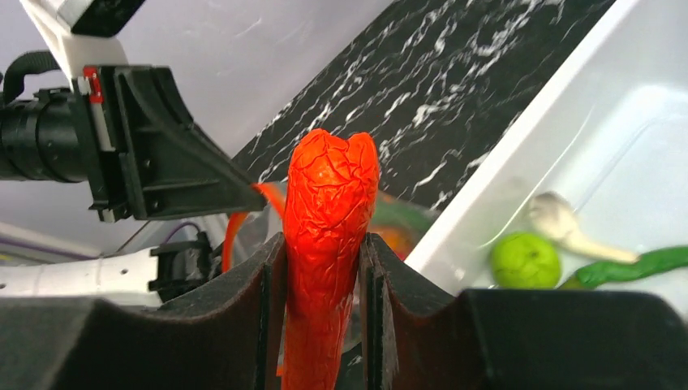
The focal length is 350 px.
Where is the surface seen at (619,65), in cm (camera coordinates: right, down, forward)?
(28.5, -13.8, 36.0)

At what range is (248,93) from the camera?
2.253 ft

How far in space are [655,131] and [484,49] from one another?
0.834 feet

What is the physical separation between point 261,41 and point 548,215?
54.6cm

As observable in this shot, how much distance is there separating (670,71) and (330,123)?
0.453m

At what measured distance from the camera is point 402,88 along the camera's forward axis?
0.585m

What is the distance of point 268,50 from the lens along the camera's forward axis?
25.73 inches

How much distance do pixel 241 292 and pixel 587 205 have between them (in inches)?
16.61

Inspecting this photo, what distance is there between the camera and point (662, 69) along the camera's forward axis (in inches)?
14.96

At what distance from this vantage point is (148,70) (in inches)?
8.69

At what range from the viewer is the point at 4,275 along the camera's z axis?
1.306 feet

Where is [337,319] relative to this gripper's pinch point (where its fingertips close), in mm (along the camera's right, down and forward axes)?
(5, 29, -16)

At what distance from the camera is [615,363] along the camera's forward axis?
3.0 cm

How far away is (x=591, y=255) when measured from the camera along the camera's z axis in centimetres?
35.0

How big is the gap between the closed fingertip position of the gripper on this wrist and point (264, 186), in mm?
123

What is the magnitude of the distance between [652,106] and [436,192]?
25.9 centimetres

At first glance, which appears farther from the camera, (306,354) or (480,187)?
(480,187)

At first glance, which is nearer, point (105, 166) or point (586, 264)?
point (105, 166)

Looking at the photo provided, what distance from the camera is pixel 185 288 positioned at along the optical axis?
0.431m

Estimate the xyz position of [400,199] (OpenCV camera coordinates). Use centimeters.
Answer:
(7.9, 0.1, 49.8)

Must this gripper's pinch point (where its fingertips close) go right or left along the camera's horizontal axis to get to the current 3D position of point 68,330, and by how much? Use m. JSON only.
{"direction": "left", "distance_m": 0.017}

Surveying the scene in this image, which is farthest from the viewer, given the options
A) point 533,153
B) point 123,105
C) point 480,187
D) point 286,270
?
point 533,153

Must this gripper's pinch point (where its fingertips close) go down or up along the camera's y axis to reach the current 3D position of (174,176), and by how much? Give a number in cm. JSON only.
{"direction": "up", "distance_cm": 3.2}

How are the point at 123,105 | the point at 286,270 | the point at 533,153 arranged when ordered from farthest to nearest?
the point at 533,153
the point at 123,105
the point at 286,270

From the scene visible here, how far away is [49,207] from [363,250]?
729 mm

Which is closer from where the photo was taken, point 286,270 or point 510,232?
point 286,270

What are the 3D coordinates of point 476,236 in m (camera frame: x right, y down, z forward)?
(0.129, 0.037, 0.341)
